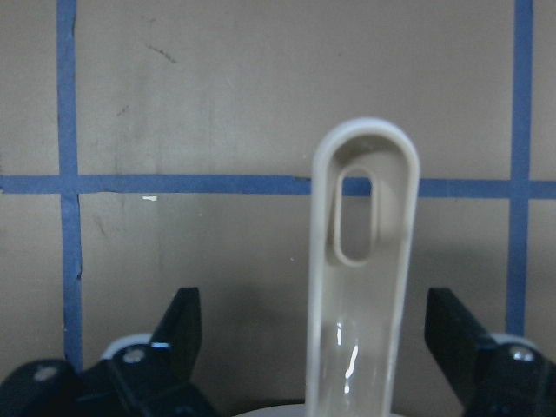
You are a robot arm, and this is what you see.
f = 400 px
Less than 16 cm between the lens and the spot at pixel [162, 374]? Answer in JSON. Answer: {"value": true}
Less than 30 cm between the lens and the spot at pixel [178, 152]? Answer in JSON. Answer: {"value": true}
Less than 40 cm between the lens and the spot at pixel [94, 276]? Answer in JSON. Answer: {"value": true}
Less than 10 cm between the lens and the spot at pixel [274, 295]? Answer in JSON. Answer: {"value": false}
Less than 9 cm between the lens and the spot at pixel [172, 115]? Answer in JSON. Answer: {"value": false}
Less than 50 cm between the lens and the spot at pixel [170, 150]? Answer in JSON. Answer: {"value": true}
